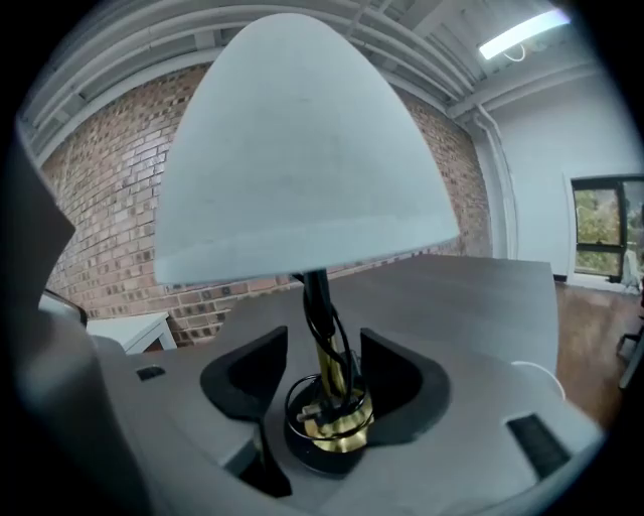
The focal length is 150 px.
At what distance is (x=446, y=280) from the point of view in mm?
464

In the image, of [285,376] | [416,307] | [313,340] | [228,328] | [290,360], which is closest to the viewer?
[285,376]

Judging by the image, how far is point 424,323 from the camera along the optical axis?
0.284 meters

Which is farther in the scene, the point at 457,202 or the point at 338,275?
the point at 457,202

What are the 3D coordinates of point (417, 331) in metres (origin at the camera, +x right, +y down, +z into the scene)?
(0.192, 0.156, 0.265)

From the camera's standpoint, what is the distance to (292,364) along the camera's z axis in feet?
0.788

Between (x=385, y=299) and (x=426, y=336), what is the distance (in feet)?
0.649

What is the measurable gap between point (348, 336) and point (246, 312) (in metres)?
0.395

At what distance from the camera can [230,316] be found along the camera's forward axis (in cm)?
47.7

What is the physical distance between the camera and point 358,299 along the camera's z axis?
0.479 meters

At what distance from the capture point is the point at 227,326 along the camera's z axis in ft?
1.345

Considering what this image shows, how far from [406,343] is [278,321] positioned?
33.6 centimetres

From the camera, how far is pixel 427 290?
431 millimetres

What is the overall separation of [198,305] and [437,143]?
2.240 m

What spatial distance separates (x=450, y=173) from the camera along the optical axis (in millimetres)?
1151

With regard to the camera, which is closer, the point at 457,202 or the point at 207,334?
the point at 207,334

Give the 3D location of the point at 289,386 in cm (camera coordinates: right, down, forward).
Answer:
(-5.4, 20.4, 19.0)

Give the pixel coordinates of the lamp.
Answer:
(302, 152)
